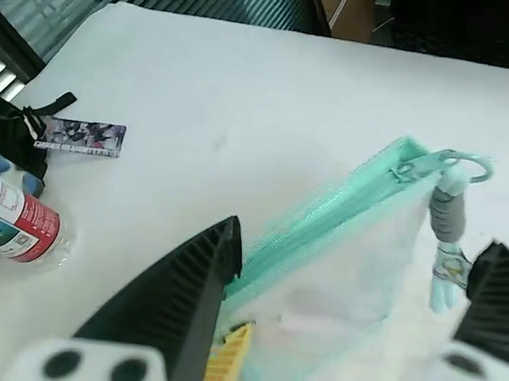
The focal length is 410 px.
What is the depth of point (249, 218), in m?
0.429
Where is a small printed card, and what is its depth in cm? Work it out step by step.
Pixel: (78, 136)
Edge pixels: (43, 132), (123, 141)
Span in the image = sqrt((123 - 43)^2 + (141 - 132)^2) = 81 px
Physical span ≈ 10.8 cm
Depth = focal length * physical span / span in the image = 410 * 10.8 / 81 = 54.7 cm
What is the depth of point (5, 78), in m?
0.658
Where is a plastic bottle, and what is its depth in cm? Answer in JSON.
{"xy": [9, 216], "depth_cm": 38.4}
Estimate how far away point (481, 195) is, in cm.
38.1
